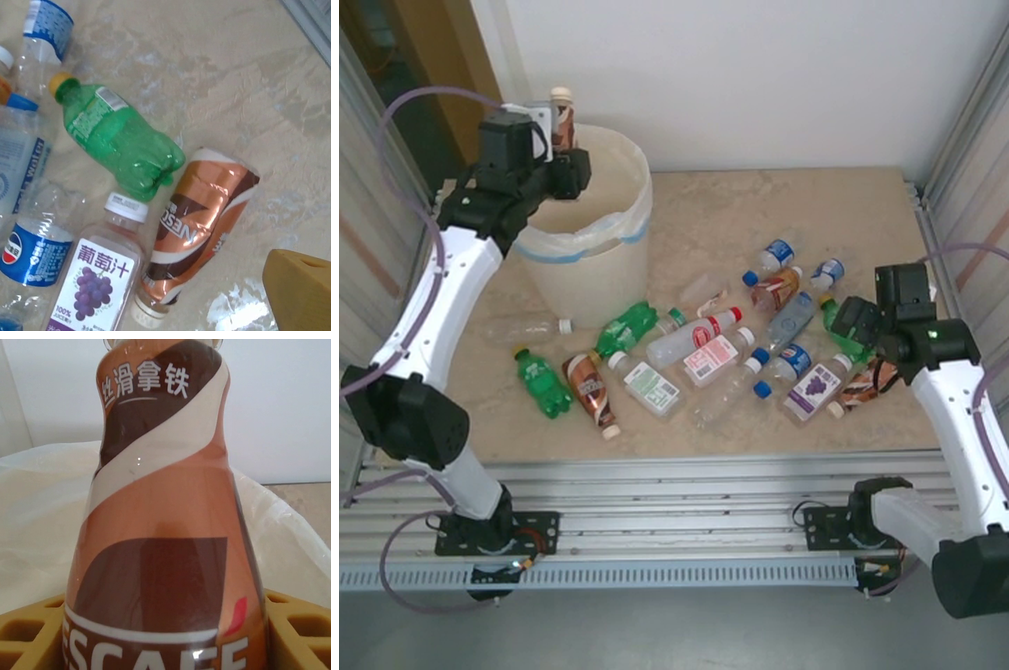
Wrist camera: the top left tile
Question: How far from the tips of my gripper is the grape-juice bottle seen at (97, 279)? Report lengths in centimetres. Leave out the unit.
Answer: 15.9

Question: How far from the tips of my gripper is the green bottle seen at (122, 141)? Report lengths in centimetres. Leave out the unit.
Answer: 14.6

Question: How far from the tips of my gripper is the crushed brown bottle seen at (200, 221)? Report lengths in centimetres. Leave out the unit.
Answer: 13.3

